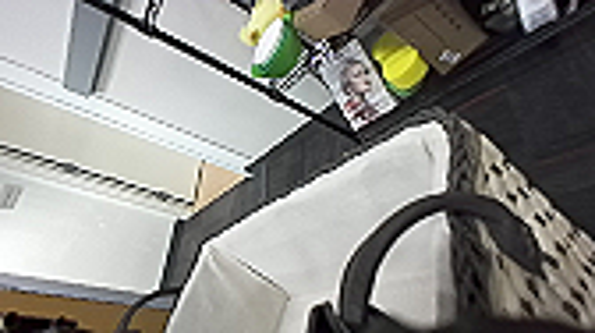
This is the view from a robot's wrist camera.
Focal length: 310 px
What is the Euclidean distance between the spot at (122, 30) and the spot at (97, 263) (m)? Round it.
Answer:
I get 2.09m.
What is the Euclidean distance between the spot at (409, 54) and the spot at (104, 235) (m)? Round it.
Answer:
I get 2.72m.
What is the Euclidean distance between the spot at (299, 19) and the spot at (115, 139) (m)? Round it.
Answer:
I get 2.38m.
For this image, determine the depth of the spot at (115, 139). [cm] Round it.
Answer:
263cm from the camera.
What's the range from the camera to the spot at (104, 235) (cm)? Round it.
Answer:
Estimated at 261cm.
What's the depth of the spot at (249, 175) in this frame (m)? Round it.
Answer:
Its depth is about 2.27m.
